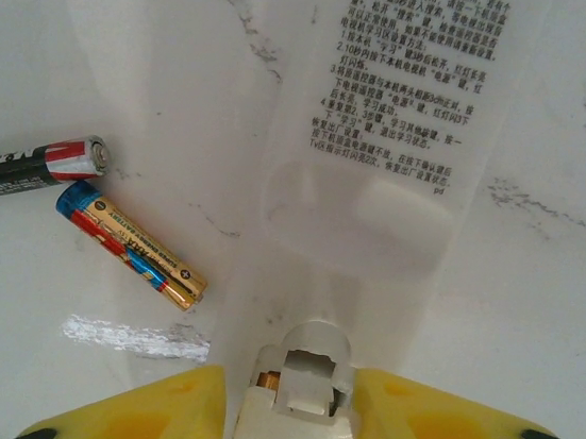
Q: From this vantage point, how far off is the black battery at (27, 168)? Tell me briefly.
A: Somewhere near 9.9 centimeters.
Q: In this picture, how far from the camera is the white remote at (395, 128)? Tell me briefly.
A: Estimated at 8.7 centimeters.
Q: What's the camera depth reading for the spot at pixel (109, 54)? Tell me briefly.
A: Close to 10.2 centimeters.
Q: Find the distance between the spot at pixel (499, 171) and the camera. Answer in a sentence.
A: The depth is 10.8 centimeters.
